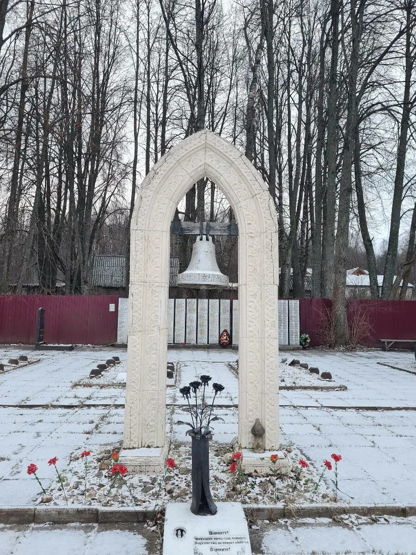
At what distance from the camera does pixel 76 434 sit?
4.30 meters

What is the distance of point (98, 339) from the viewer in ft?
43.6

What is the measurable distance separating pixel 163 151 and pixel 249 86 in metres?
4.29

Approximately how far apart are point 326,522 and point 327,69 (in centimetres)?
1720

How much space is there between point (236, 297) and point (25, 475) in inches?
512

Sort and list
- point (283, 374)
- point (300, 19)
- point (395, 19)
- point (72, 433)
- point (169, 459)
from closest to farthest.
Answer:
point (169, 459) → point (72, 433) → point (283, 374) → point (395, 19) → point (300, 19)

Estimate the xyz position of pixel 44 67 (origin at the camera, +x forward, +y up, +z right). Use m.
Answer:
(9.16, 5.41, -4.22)

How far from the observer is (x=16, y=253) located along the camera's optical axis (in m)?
16.8

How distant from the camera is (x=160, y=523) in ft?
8.34

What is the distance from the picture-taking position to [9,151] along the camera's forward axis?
26.6 feet

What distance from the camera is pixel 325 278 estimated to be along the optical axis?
15227 mm

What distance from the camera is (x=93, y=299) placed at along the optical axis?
13305 mm

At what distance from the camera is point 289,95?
54.2 feet

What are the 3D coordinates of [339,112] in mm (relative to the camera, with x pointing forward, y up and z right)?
(14555, 6759, 5397)

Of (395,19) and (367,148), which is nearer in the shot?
(395,19)

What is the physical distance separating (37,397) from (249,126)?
10.6m

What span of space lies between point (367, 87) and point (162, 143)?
27.2ft

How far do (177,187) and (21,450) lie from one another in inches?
128

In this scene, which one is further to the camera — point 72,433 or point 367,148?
point 367,148

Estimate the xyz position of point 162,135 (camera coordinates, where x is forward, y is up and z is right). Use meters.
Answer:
(15.65, 6.25, -2.00)

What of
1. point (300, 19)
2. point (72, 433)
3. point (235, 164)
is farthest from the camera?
point (300, 19)

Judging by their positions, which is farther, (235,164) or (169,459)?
(235,164)

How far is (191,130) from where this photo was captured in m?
15.2
